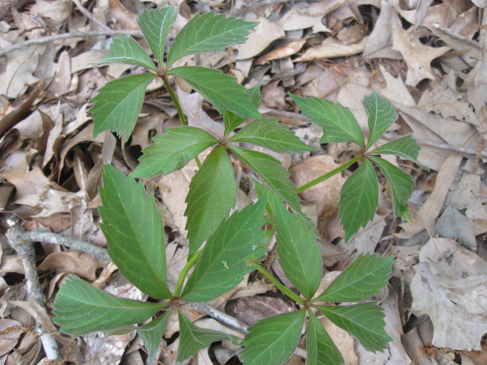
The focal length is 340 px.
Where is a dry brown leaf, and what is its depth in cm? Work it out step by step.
Position in the image: (434, 199)
Endpoints: (409, 238), (459, 155)
Size in pixels = sqrt((459 - 409)^2 + (238 - 155)^2) = 97 px
True size: about 9.0 cm
Depth = focal length * true size / size in pixels = 340 * 9.0 / 97 = 31.5 cm
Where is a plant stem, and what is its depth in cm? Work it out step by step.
Position in the image: (177, 109)
Endpoints: (164, 76), (200, 166)
Size in pixels = sqrt((200 - 164)^2 + (166 - 76)^2) = 97 px
True size: about 6.7 cm
Depth = focal length * true size / size in pixels = 340 * 6.7 / 97 = 23.5 cm
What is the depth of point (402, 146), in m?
0.244
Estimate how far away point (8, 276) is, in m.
0.290
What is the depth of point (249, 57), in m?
0.365
